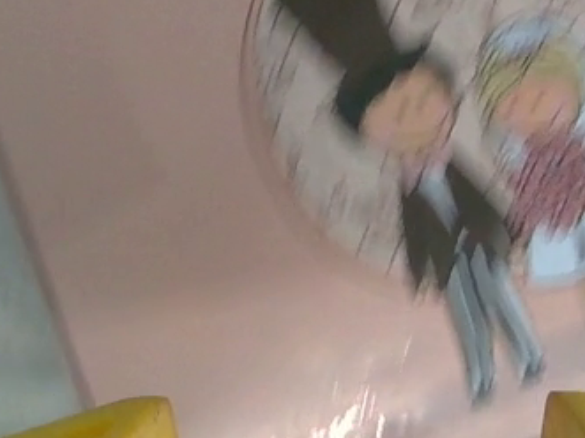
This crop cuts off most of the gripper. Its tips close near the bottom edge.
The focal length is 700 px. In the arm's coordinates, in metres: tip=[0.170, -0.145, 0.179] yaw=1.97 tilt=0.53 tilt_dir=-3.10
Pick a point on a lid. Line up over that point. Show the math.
Lid: pixel (126, 99)
Spot straight below the gripper: (290, 325)
Offset right in the image ≈ -0.040 m
Offset up in the image ≈ 0.055 m
Image right, in the arm's axes = (cos(yaw), sin(yaw)) = (cos(1.97), sin(1.97)) = (-0.389, 0.921)
Image up, in the arm's axes = (-sin(yaw), cos(yaw)) = (-0.921, -0.389)
Move = offset right × image right + offset up × image up = -0.040 × (-0.389, 0.921) + 0.055 × (-0.921, -0.389) = (-0.035, -0.058) m
Goal = tip + move = (0.170, -0.145) + (-0.035, -0.058) = (0.135, -0.203) m
Distance to move = √((-0.035)² + (-0.058)²) = 0.068 m
Lined up to begin with (within 0.02 m)? 0.068 ≥ 0.02, so no
